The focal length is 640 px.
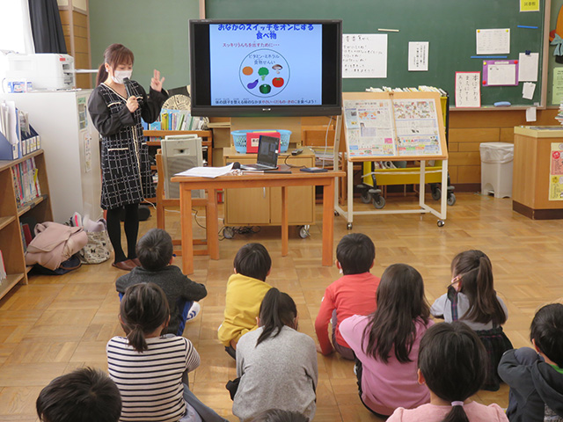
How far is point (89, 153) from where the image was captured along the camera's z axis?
16.0 ft

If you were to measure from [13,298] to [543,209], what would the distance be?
4193 mm

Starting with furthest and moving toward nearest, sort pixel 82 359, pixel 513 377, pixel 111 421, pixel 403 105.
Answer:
pixel 403 105, pixel 82 359, pixel 513 377, pixel 111 421

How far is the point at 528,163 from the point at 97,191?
363 cm

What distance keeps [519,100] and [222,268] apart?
4080 millimetres

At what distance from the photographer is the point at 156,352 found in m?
2.00

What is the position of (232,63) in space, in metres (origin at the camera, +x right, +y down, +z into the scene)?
(-0.37, -1.13, 4.90)

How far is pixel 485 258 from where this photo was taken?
249cm

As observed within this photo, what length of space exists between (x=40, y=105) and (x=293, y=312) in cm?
316

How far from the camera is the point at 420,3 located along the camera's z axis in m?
6.46

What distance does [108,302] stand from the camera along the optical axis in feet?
11.9

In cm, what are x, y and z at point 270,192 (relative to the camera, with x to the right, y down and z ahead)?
(-9, -15, 498)

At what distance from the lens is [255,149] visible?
491cm

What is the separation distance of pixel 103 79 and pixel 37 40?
1634 millimetres

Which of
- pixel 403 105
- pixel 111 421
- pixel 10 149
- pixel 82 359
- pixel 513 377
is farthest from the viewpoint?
pixel 403 105

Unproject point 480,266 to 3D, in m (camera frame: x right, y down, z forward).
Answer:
(0.77, 0.21, 2.46)

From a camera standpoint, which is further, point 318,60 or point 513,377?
point 318,60

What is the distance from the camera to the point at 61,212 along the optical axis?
4.70m

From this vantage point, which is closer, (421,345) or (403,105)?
(421,345)

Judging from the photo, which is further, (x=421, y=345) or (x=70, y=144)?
(x=70, y=144)

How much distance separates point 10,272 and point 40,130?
3.82 feet

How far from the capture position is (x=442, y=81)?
21.6 ft

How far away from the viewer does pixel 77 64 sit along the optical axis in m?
5.96
